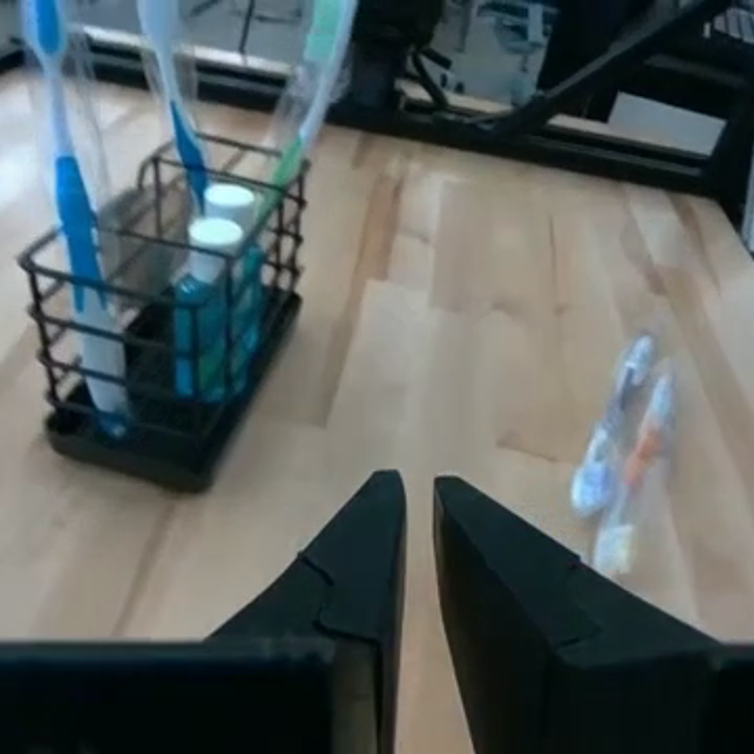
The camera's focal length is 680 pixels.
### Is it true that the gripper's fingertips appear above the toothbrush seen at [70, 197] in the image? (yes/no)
no

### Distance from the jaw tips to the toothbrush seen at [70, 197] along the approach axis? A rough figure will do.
17 centimeters

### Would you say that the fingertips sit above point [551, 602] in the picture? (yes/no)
yes

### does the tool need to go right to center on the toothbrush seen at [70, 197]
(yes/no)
no

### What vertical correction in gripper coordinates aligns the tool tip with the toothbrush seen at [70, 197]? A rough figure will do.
up by 3 centimeters

